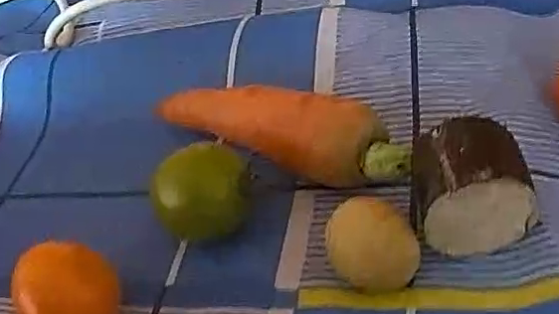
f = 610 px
Query: Not the length, the width: how wide is the yellowish fruit?
Options: 3.0 inches | 1.0 inches | 1.8 inches
Result: 1.0 inches
Query: Estimate how far from the lens the yellowish fruit is.
Options: 3.1 inches | 10.0 inches | 6.7 inches | 4.6 inches
Result: 6.7 inches
Query: How far is the carrot from where the picture was taken?
Options: 3.8 inches | 2.6 inches | 8.1 inches | 5.5 inches
Result: 8.1 inches
